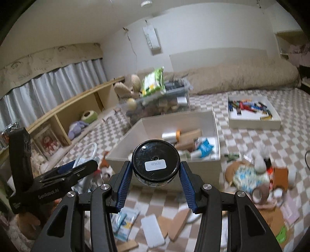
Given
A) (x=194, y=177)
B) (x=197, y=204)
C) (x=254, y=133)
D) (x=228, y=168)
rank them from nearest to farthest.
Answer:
(x=197, y=204) → (x=194, y=177) → (x=228, y=168) → (x=254, y=133)

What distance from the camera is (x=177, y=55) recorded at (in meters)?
1.054

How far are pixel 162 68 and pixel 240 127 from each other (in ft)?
1.532

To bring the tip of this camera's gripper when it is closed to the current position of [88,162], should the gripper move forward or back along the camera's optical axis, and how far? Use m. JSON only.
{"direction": "forward", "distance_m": 0.022}

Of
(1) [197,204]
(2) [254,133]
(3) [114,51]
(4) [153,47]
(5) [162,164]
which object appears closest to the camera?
(1) [197,204]

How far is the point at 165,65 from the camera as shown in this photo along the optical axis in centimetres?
116.2

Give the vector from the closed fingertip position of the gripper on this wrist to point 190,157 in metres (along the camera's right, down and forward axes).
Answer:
(0.100, 0.036, 0.211)

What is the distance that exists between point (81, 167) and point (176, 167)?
0.422 feet

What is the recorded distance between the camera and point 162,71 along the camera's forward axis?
54.1 cm

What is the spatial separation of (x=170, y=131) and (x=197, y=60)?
0.977m

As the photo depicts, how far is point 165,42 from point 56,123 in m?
1.249

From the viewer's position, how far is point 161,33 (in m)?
0.941

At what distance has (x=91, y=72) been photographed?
1139mm

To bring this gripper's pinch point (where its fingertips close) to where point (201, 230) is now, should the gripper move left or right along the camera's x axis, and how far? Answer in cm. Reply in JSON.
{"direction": "right", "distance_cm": 2.3}

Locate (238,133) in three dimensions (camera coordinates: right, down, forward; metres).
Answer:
(0.339, 0.002, 0.405)

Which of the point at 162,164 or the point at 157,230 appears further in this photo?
the point at 157,230

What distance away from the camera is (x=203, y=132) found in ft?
1.480

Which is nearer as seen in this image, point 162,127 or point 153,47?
point 162,127

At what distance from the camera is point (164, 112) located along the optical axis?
575 mm

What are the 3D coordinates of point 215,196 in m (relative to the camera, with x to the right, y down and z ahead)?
(0.040, 0.042, 0.065)

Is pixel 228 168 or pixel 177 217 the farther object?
pixel 228 168

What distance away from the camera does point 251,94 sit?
25.25 inches

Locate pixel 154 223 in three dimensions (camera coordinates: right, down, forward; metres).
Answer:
(-0.004, 0.205, 0.218)

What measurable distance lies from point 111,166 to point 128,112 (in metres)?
0.333

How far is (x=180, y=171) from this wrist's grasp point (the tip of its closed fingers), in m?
0.030

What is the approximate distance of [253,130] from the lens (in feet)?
1.261

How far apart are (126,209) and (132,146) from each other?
0.240 meters
